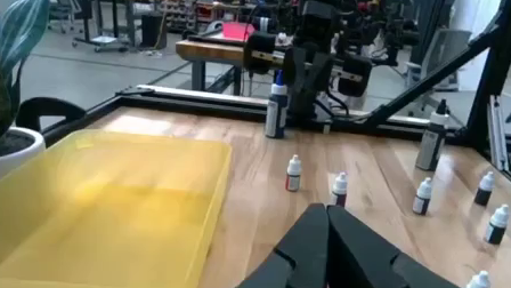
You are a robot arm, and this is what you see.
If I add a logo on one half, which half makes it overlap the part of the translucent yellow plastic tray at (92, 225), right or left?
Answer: Left.
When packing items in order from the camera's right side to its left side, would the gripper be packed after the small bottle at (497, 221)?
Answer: Yes.
